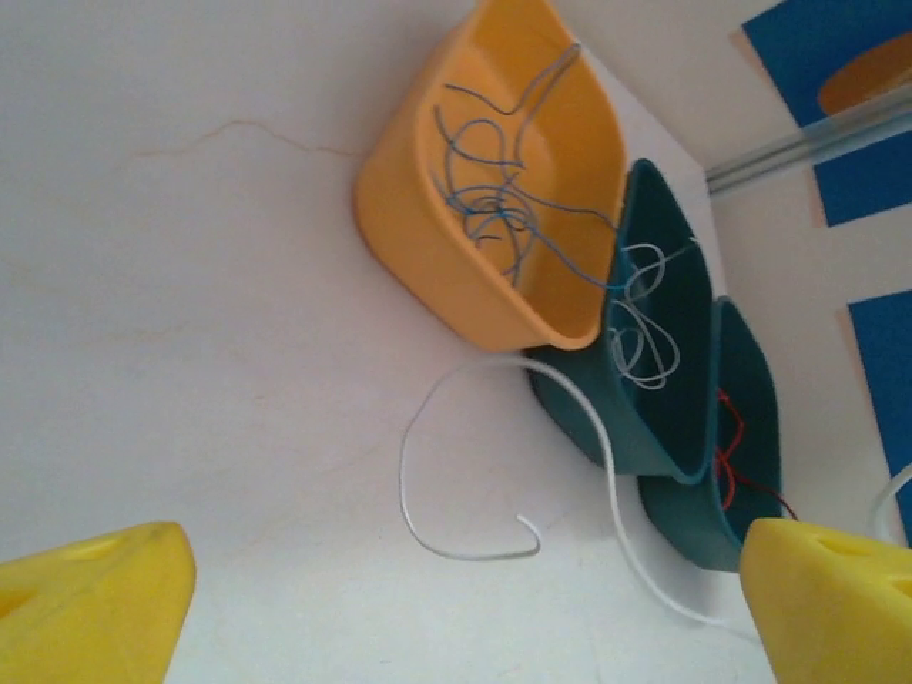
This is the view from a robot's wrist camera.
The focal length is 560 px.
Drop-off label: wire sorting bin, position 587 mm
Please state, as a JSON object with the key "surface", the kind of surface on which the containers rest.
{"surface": "white tabletop"}
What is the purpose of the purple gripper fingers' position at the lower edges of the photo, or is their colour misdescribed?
Misdescribed; the fingers are yellow.
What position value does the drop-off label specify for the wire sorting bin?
587 mm
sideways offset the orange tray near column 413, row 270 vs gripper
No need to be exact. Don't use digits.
Left by twenty-five millimetres
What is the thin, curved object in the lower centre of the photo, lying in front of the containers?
A white wire or cable
